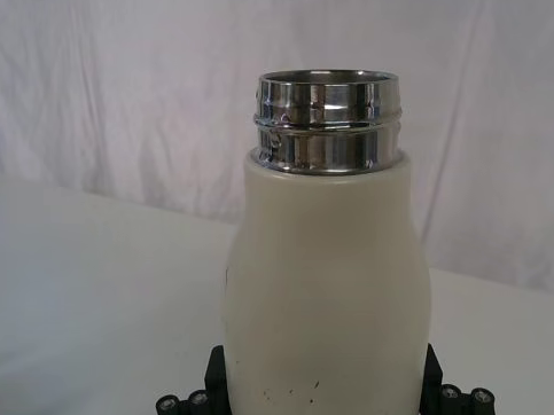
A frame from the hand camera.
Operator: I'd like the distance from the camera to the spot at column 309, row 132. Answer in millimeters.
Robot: Depth: 115 millimeters.
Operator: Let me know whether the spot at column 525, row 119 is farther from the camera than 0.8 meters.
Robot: No.
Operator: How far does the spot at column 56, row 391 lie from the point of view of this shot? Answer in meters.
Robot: Close to 0.328 meters.
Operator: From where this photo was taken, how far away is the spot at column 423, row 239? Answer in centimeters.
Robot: Maybe 52.1 centimeters.
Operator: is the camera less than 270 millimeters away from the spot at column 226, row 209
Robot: No.
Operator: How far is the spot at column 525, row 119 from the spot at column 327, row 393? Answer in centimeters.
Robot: That's roughly 39.7 centimeters.
